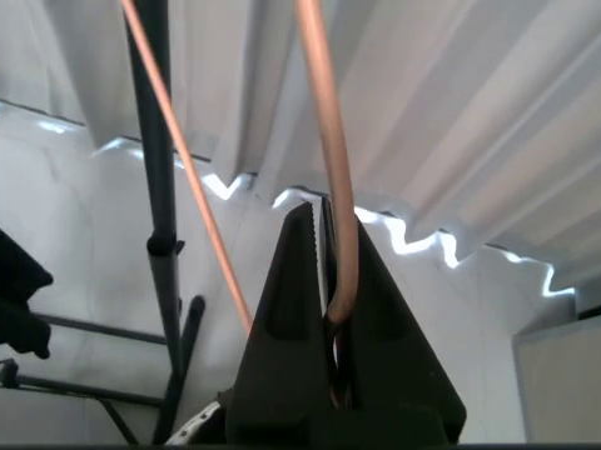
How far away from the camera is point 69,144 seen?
1.22 metres

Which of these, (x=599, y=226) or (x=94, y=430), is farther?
(x=599, y=226)

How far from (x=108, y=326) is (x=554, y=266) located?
145.4 centimetres

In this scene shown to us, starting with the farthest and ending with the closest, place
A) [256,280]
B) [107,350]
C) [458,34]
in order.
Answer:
[256,280] → [107,350] → [458,34]

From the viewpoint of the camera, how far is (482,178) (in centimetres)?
109.7

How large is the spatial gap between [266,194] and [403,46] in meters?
0.60

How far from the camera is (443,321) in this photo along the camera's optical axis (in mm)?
1270

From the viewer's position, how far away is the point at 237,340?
1.08 m

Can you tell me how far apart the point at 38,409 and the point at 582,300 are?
1.61 m

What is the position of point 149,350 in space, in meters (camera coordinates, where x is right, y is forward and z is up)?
(-0.386, 1.010, -0.320)

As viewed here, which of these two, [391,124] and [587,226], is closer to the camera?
[391,124]

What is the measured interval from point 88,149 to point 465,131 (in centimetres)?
109.2

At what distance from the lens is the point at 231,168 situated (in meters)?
1.19

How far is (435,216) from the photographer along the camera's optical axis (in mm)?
1254

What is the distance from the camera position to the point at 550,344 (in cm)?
119.7

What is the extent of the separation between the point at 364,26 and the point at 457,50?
195 millimetres

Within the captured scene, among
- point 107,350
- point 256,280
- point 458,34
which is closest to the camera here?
point 458,34

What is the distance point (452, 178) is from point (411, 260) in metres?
0.32

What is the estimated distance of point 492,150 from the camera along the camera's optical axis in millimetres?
1010

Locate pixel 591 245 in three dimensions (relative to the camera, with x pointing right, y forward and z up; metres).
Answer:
(0.927, 1.319, -0.066)

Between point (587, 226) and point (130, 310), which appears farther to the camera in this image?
point (587, 226)

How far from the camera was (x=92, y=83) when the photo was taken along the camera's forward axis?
3.489ft

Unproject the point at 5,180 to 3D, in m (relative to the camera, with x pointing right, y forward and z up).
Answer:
(-0.856, 1.123, 0.129)
